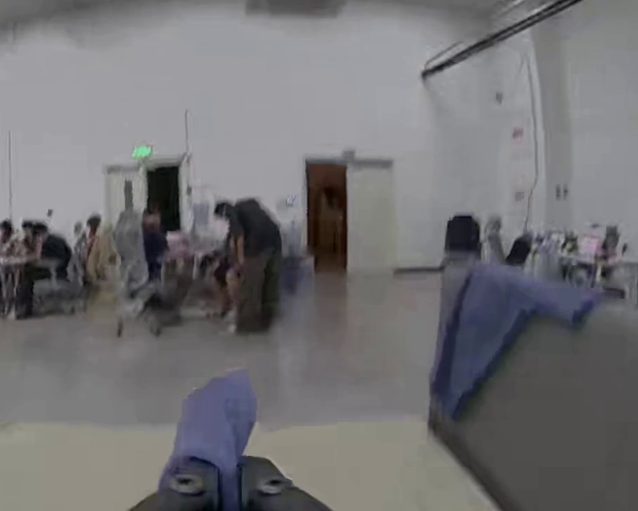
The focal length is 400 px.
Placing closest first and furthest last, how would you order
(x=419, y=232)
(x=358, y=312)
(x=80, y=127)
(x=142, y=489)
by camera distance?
(x=142, y=489) → (x=358, y=312) → (x=80, y=127) → (x=419, y=232)

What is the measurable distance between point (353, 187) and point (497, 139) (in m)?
3.41

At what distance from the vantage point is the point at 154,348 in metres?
3.16

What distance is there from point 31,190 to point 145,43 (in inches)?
136.37

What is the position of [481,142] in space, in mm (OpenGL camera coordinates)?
(3392, 2294, -7683)

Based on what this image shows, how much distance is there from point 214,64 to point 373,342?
5564 mm

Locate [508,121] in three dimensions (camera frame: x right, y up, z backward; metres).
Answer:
(3.948, 2.707, -7.433)

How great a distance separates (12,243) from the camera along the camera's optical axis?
168.53 inches

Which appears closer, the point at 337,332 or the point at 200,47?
the point at 337,332

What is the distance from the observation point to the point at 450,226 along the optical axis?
676.6 centimetres

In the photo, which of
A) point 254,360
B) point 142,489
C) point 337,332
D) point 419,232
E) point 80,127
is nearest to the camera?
point 142,489

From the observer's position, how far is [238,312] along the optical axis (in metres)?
3.68

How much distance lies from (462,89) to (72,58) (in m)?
7.54

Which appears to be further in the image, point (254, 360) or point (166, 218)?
point (166, 218)

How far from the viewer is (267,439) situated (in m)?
1.07

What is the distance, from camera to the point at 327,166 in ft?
23.61

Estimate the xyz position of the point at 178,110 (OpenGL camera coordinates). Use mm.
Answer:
(-2355, 2596, -6423)

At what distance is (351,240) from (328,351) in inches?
165.44

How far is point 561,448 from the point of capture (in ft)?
2.04

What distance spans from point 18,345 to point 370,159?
6.29 meters

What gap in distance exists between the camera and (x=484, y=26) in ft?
24.20

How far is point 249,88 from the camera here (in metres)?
6.64

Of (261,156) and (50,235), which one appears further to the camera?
(261,156)
